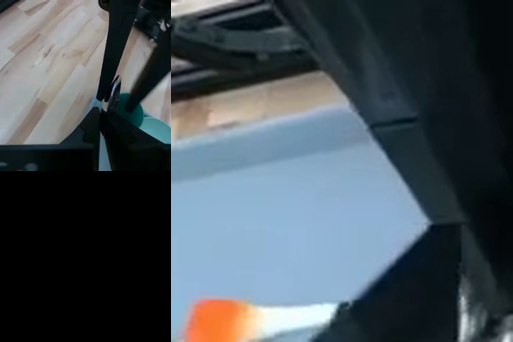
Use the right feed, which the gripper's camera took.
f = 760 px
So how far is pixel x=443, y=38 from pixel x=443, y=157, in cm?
About 1.8 centimetres

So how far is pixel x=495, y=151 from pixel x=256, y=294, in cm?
About 37.3 centimetres

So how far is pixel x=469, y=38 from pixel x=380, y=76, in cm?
About 1.6 centimetres

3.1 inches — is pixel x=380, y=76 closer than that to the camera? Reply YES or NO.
NO

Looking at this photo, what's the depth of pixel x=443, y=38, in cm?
About 10.8 centimetres

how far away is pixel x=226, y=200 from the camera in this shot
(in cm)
About 52.5 centimetres

